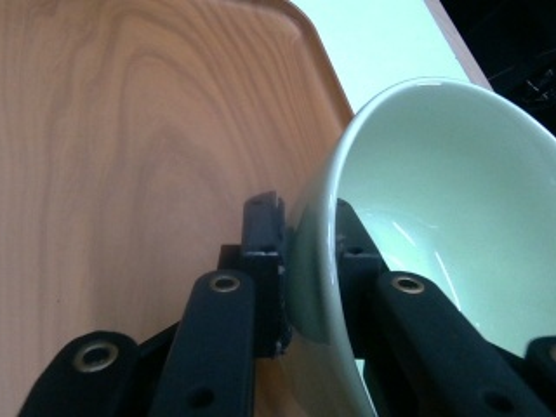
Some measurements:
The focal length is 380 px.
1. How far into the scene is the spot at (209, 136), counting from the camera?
21.6 cm.
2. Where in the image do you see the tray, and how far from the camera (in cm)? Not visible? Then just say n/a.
(61, 157), 16.9 cm
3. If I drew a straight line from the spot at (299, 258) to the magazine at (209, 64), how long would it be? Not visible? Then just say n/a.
n/a
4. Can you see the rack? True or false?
False.
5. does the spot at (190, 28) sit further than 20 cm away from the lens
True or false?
True.
